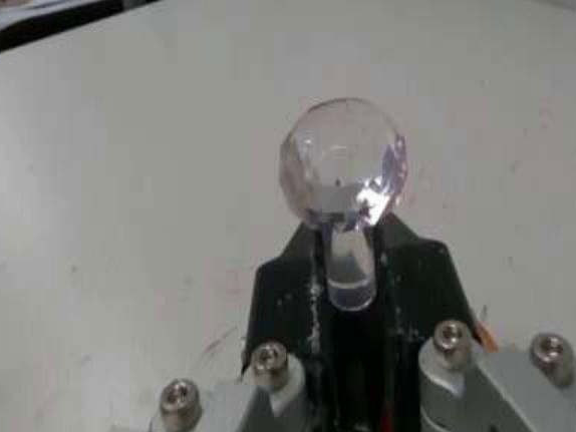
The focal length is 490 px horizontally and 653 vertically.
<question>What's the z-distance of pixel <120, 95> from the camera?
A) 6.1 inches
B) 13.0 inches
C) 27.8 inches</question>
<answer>B)</answer>
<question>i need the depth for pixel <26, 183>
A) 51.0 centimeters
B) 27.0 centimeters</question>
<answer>B)</answer>
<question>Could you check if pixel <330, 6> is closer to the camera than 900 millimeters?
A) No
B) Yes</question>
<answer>B)</answer>
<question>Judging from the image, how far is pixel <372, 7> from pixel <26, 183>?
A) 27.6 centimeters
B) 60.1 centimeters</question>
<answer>A)</answer>
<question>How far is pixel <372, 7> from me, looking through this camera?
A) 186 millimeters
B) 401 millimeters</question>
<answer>B)</answer>
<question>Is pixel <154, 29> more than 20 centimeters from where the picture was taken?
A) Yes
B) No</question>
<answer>A)</answer>
